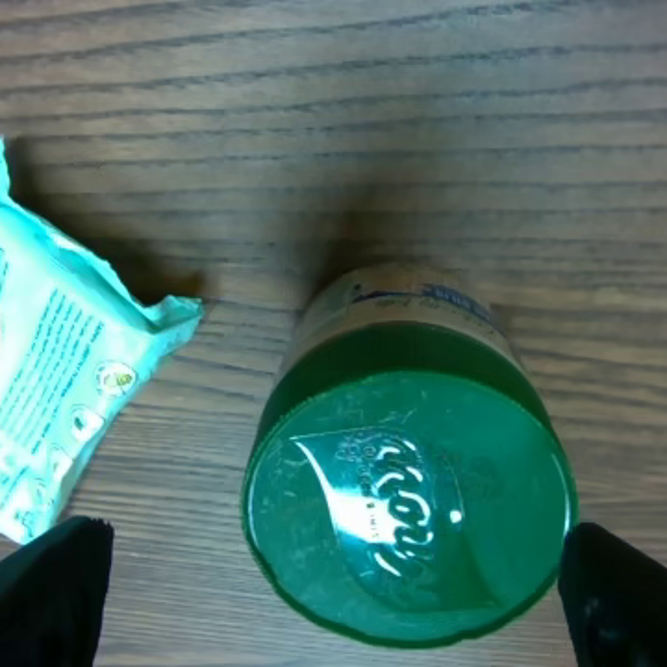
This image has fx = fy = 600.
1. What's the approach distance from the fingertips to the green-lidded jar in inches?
0.6 inches
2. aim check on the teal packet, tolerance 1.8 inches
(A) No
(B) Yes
A
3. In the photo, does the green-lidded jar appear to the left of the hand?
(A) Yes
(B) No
B
